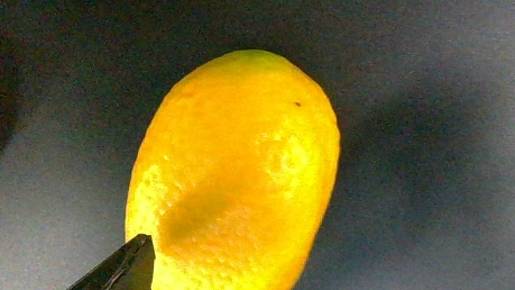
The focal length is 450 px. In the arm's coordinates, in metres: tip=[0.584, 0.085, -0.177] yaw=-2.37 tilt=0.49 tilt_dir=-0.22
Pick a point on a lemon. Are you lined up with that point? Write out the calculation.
Lemon: pixel (235, 187)
Going straight down, the gripper lands at: (364, 200)
Offset right in the picture ~ -0.024 m
Offset up in the picture ~ 0.012 m
Picture right, in the arm's axes = (cos(yaw), sin(yaw)) = (cos(-2.37), sin(-2.37)) = (-0.717, -0.697)
Picture up, in the arm's axes = (-sin(yaw), cos(yaw)) = (0.697, -0.717)
Move = offset right * picture right + offset up * picture up = -0.024 * (-0.717, -0.697) + 0.012 * (0.697, -0.717) = (0.026, 0.008) m
Goal = tip + move = (0.584, 0.085) + (0.026, 0.008) = (0.610, 0.093) m
Distance to move = sqrt(0.026**2 + 0.008**2) = 0.027 m
Lined up (within 0.02 m)? 0.027 >= 0.02, so no
